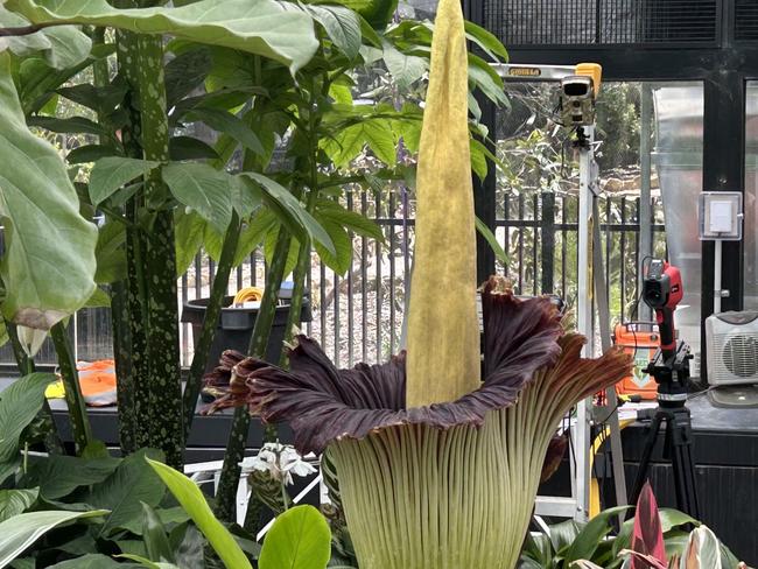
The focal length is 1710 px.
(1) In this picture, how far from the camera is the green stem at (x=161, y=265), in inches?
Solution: 144.8 inches
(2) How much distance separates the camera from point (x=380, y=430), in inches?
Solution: 122.3 inches
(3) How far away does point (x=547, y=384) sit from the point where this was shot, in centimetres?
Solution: 319.9 centimetres
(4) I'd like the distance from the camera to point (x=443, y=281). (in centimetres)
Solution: 312.9 centimetres
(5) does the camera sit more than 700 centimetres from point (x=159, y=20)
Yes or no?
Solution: no
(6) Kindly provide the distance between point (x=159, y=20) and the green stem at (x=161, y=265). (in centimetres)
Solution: 88.8 centimetres
